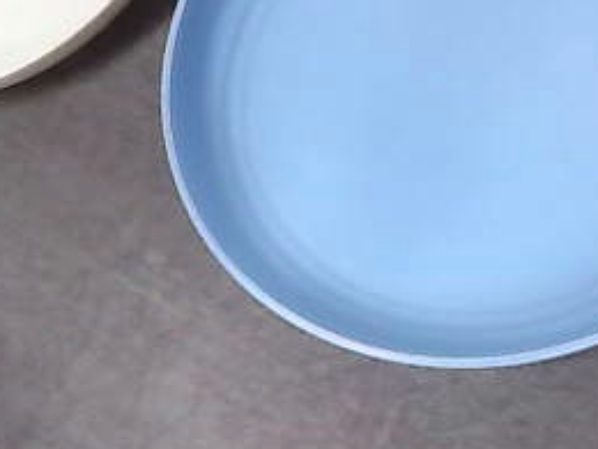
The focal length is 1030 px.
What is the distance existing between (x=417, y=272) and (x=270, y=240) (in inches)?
1.90

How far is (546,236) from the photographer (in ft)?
1.04

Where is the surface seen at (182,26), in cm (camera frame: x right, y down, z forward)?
(-3.9, -6.7, 35.2)

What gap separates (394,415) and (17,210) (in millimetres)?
160

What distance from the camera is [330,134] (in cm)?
34.7

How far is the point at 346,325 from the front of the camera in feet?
1.03

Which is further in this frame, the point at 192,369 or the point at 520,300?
the point at 192,369

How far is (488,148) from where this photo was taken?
33.2 centimetres

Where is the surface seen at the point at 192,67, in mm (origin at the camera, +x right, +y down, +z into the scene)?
(-36, -53, 353)

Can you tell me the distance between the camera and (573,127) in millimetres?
326

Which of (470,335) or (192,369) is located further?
(192,369)

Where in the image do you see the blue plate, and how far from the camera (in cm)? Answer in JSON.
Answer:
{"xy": [502, 58], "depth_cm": 34.0}

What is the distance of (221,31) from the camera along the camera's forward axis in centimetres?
36.2

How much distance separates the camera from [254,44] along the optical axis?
0.36 m

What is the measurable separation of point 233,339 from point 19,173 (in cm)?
11.0

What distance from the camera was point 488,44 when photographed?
0.34 meters

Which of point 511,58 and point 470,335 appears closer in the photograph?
point 470,335

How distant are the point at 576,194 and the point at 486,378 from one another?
0.06 m
